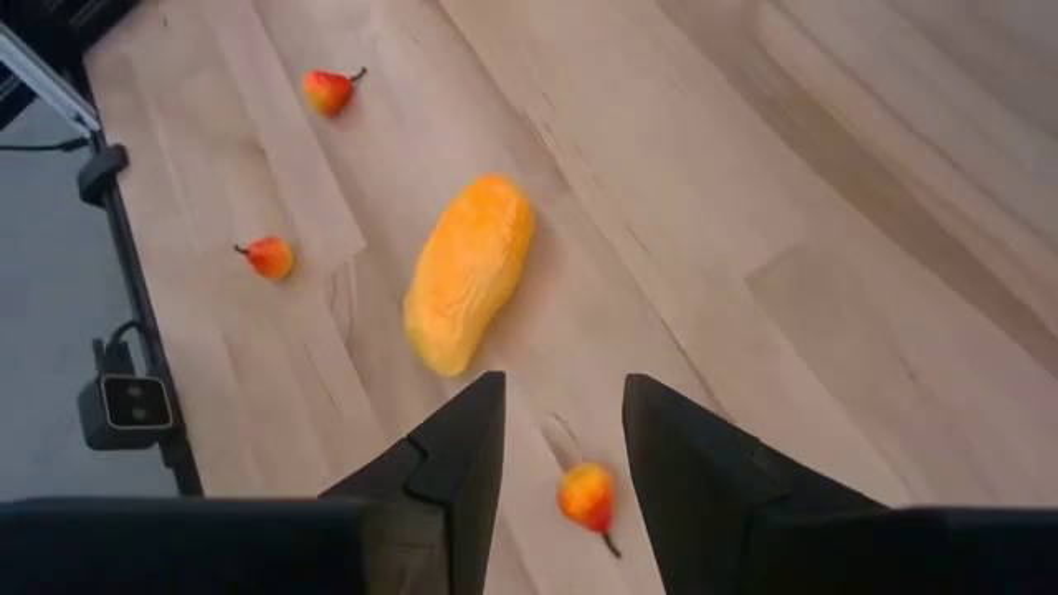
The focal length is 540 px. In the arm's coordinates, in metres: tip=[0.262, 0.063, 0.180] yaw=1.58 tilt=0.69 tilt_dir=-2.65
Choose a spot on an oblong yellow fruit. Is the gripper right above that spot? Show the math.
Oblong yellow fruit: at (468, 275)
Spot straight below the gripper: (677, 418)
Error right in the picture ≈ -0.101 m
Error up in the picture ≈ 0.077 m
Picture right, in the arm's axes = (cos(yaw), sin(yaw)) = (cos(1.58), sin(1.58)) = (-0.009, 1.000)
Picture up, in the arm's axes = (-sin(yaw), cos(yaw)) = (-1.000, -0.009)
Move = error right × picture right + error up × picture up = -0.101 × (-0.009, 1.000) + 0.077 × (-1.000, -0.009) = (-0.076, -0.102) m
Goal = tip + move = (0.262, 0.063) + (-0.076, -0.102) = (0.186, -0.039) m
Distance to move = √((-0.076)² + (-0.102)²) = 0.127 m
Lined up (within 0.02 m)? 0.127 ≥ 0.02, so no
